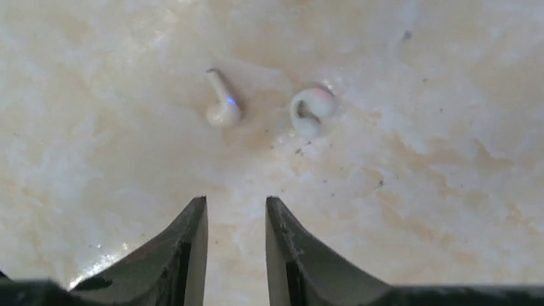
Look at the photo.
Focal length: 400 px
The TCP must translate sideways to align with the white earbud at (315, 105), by 39 mm to the right.
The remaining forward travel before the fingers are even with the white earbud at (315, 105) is 73 mm.
